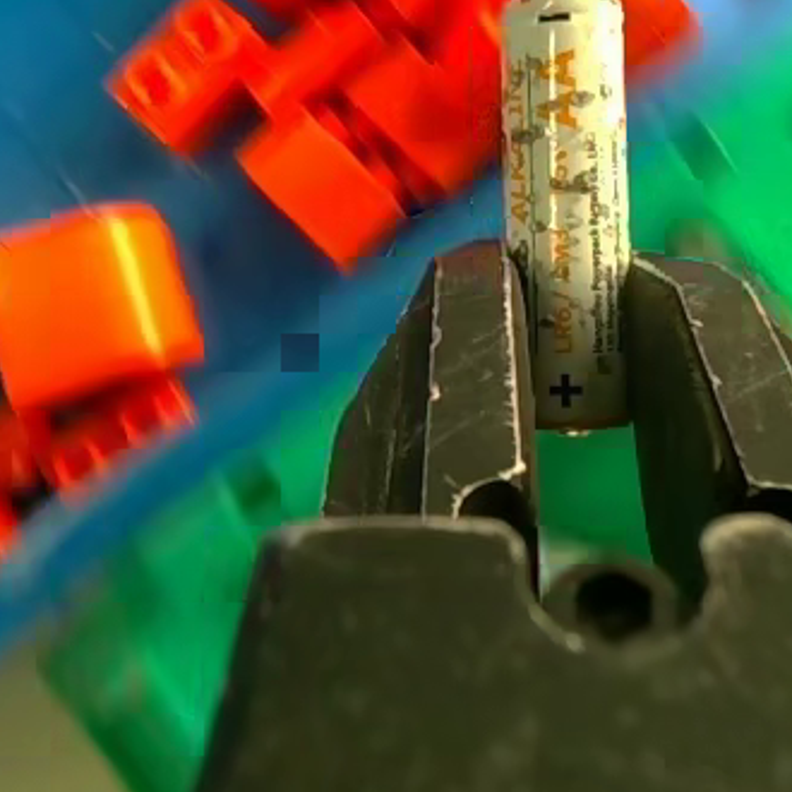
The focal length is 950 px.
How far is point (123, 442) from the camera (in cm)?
17.6
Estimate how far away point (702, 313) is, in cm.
8.5
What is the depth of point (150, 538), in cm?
15.6
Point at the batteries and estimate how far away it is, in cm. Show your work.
Position in the image: (562, 174)
Edges: (506, 209), (628, 205)
Size in pixels = sqrt((628 - 506)^2 + (209 - 205)^2) = 122 px
True size ≈ 1.4 cm
Depth = focal length * true size / size in pixels = 950 * 1.4 / 122 = 10.9 cm
